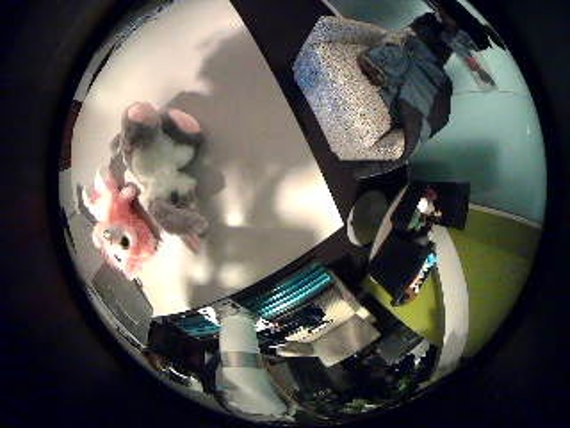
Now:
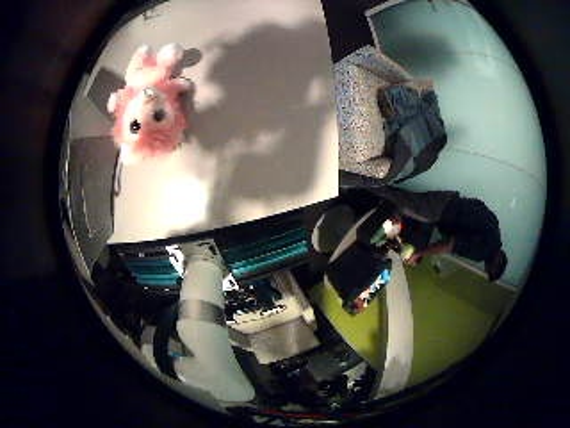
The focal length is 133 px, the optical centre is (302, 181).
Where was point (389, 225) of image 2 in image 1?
[423, 203]
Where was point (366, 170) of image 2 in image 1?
[380, 153]
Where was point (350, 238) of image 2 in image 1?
[385, 228]
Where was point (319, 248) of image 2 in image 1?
[358, 242]
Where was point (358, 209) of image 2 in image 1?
[388, 192]
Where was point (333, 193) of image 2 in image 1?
[337, 224]
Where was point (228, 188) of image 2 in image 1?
[215, 267]
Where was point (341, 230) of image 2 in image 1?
[376, 217]
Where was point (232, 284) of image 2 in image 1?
[266, 324]
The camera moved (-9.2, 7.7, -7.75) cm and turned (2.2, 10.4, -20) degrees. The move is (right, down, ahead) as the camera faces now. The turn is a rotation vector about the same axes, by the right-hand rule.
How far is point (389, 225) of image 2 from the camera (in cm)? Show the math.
Match in image 1: (423, 203)
Lens distortion: too large to triangulate
Estimated depth ≈ 83.6 cm
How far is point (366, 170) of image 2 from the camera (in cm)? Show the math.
Match in image 1: (380, 153)
Lens distortion: too large to triangulate
Estimated depth ≈ 78.3 cm
